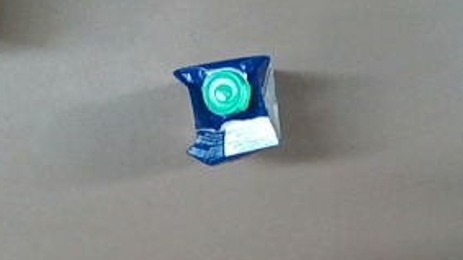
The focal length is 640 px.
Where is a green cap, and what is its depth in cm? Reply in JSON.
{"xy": [226, 87], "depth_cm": 44.5}
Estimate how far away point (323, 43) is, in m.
0.627
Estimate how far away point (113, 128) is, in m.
0.649
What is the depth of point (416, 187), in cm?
64.9
